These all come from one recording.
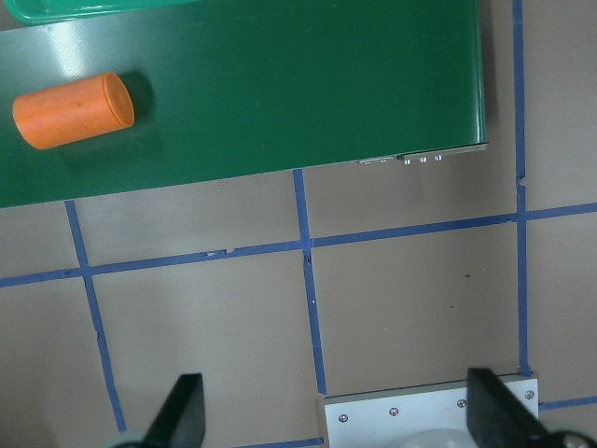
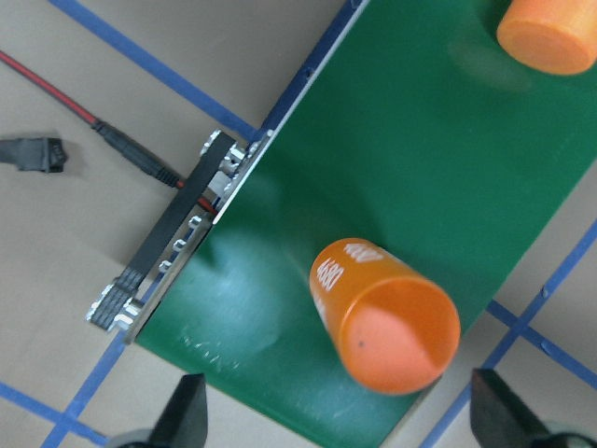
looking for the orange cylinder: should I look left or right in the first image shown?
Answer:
left
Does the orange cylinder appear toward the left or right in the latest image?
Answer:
right
